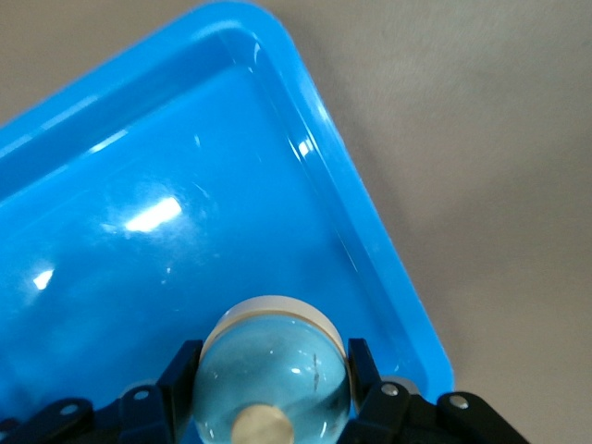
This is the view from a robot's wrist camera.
point (x=539, y=427) vs the light-blue bell @ (x=273, y=376) farther ... point (x=539, y=427)
Euclidean the light-blue bell @ (x=273, y=376)–point (x=467, y=104) ... 186 millimetres
farther item, point (x=147, y=399) vs point (x=159, y=356) ... point (x=159, y=356)
point (x=560, y=306) depth ... 224 millimetres
point (x=467, y=104) depth value ... 209 millimetres
line length point (x=485, y=88) to point (x=147, y=399) ... 226 millimetres
point (x=194, y=65) z distance from camera ... 195 millimetres
true distance point (x=159, y=356) to point (x=560, y=306) ... 262 millimetres
